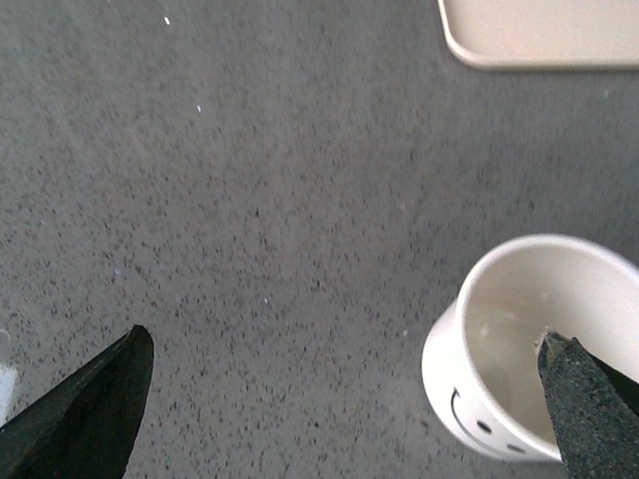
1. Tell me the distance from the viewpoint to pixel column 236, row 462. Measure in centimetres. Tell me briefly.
Pixel column 236, row 462 sits 24.1 cm from the camera.
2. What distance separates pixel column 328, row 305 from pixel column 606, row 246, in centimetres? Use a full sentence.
In the real scene, pixel column 328, row 305 and pixel column 606, row 246 are separated by 18.2 cm, point to point.
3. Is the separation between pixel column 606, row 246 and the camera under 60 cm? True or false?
True
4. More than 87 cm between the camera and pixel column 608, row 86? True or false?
False
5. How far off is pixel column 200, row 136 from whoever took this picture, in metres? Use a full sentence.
Relative to the camera, pixel column 200, row 136 sits at a depth of 0.335 m.
